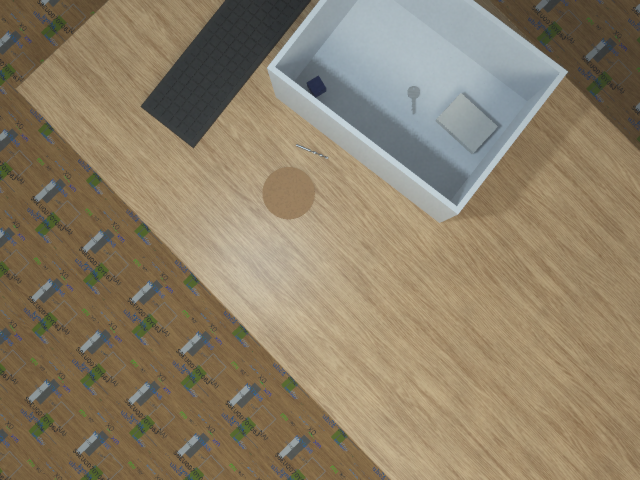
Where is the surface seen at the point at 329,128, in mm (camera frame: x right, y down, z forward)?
(17, -201, 1426)

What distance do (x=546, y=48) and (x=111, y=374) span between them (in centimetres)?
169.2

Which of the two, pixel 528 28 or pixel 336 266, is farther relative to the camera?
pixel 528 28

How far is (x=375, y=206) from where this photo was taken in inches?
60.02

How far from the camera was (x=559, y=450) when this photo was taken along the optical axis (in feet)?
4.922

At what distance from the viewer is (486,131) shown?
1502mm

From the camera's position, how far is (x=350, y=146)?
1.443 metres

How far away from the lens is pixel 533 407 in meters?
1.504

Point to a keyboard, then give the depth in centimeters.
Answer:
(219, 64), 152.3 centimeters

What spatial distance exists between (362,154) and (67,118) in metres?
0.586

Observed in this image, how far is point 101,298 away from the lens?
2.454 meters

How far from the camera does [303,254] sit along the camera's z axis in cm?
152.2

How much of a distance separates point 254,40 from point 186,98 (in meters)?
0.173

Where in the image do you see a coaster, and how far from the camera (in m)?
(288, 193), 1.524 m

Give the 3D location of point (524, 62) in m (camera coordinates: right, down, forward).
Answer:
(0.355, -0.308, 1.372)

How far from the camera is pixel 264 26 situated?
5.003 feet

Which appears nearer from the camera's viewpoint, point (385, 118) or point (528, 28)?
point (385, 118)

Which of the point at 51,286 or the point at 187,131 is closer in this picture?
the point at 187,131

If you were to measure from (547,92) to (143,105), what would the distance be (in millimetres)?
750
